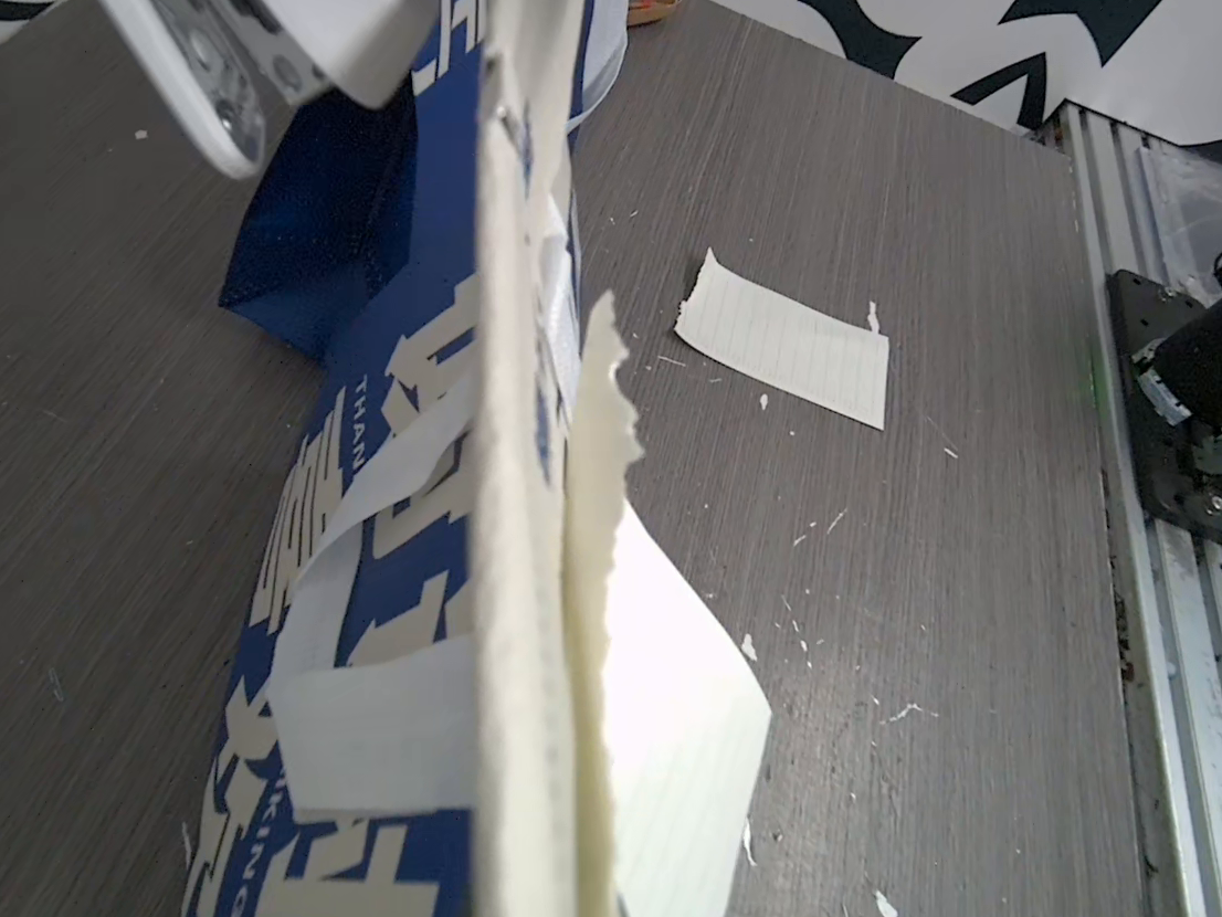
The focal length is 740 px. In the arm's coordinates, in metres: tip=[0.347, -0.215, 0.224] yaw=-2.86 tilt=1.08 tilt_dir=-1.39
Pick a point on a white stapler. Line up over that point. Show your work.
White stapler: pixel (239, 8)
Spot straight below the gripper: (527, 842)
Error right in the picture: about -0.048 m
Error up in the picture: about 0.095 m
Picture right, in the arm's axes = (cos(yaw), sin(yaw)) = (cos(-2.86), sin(-2.86)) = (-0.961, -0.278)
Picture up, in the arm's axes = (-sin(yaw), cos(yaw)) = (0.278, -0.961)
Move = error right * picture right + error up * picture up = -0.048 * (-0.961, -0.278) + 0.095 * (0.278, -0.961) = (0.073, -0.078) m
Target = tip + move = (0.347, -0.215) + (0.073, -0.078) = (0.420, -0.293) m
Distance to move = sqrt(0.073^2 + (-0.078)^2) = 0.107 m
Lined up to begin with (within 0.02 m)? 0.107 >= 0.02, so no
